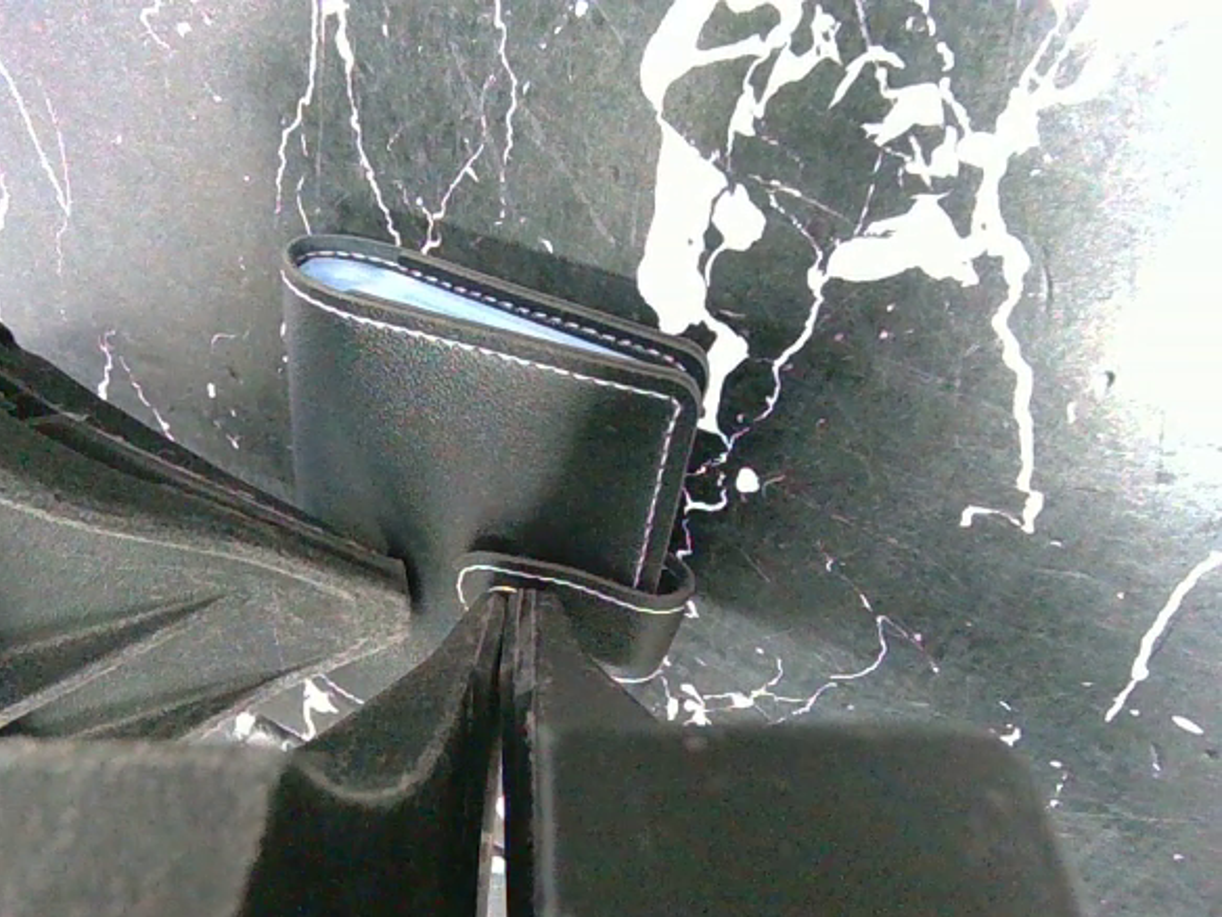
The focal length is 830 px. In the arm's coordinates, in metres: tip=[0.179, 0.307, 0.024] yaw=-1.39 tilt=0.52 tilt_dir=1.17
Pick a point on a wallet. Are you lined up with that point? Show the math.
Wallet: pixel (494, 430)
Going straight down, the gripper lands at: (557, 540)
Gap right in the picture ≈ -0.003 m
Gap up in the picture ≈ 0.034 m
Picture right, in the arm's axes = (cos(yaw), sin(yaw)) = (cos(-1.39), sin(-1.39)) = (0.180, -0.984)
Picture up, in the arm's axes = (-sin(yaw), cos(yaw)) = (0.984, 0.180)
Move = gap right × picture right + gap up × picture up = -0.003 × (0.180, -0.984) + 0.034 × (0.984, 0.180) = (0.033, 0.009) m
Target = tip + move = (0.179, 0.307) + (0.033, 0.009) = (0.212, 0.316) m
Length of the move = √(0.033² + 0.009²) = 0.034 m
Lined up (within 0.02 m)? 0.034 ≥ 0.02, so no
